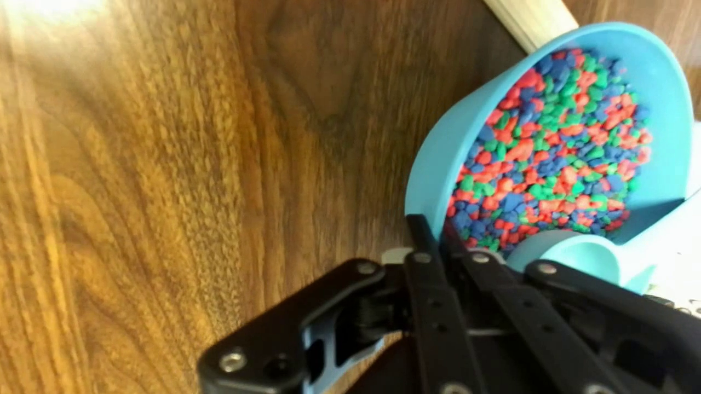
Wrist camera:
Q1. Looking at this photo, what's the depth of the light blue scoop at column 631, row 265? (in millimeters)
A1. 210 mm.

